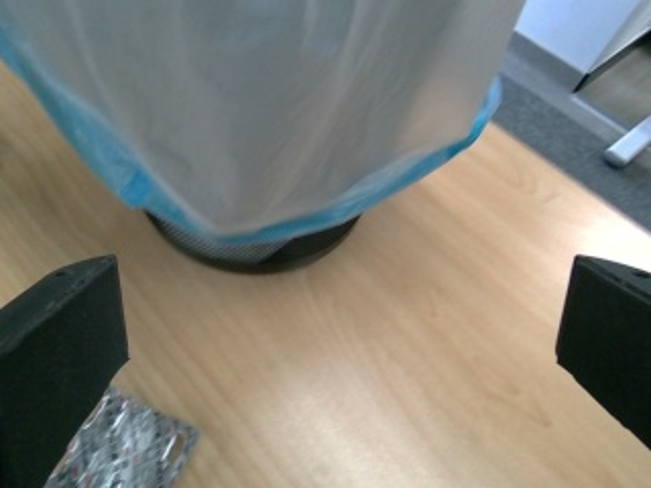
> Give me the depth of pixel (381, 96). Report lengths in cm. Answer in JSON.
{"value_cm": 18.9}
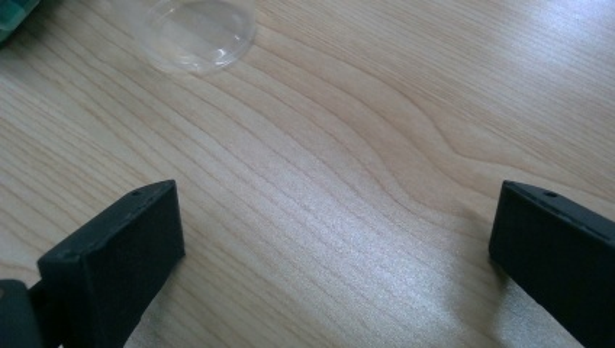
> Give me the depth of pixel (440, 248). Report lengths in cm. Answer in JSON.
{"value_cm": 9.8}
